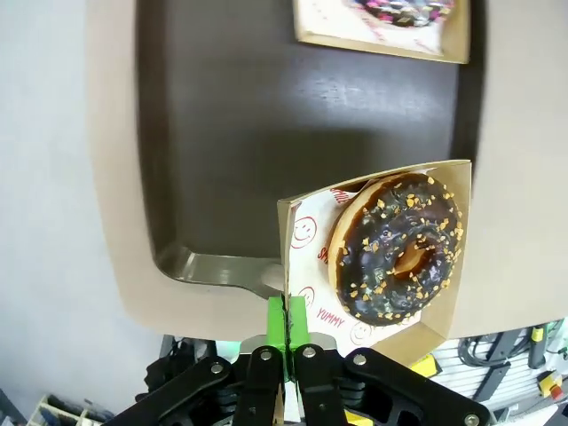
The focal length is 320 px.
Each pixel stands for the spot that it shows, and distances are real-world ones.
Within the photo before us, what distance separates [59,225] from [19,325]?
3.726ft

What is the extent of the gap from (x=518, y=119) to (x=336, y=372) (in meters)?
0.305

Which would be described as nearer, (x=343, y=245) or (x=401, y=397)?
(x=401, y=397)

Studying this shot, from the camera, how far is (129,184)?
11.16 inches

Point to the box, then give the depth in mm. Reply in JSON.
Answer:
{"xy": [309, 257], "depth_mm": 163}

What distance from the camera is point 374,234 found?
0.468 feet

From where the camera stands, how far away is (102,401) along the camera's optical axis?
1871 millimetres

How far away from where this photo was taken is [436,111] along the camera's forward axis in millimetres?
249

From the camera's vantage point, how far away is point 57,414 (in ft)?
6.111

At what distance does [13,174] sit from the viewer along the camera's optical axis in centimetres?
107.1

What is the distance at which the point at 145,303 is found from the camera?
34.1 cm

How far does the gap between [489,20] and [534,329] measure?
666 millimetres

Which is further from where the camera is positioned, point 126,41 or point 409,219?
point 126,41

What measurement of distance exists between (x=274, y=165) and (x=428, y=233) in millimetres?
155

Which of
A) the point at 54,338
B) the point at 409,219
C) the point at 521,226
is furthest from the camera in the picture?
the point at 54,338

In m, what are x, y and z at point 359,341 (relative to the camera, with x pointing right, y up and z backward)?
(0.051, -0.082, -0.199)

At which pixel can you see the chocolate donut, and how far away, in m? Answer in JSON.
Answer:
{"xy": [396, 247], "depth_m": 0.146}

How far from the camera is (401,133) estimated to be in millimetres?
258

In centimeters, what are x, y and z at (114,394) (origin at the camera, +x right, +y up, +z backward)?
(-118.8, -124.7, -180.7)
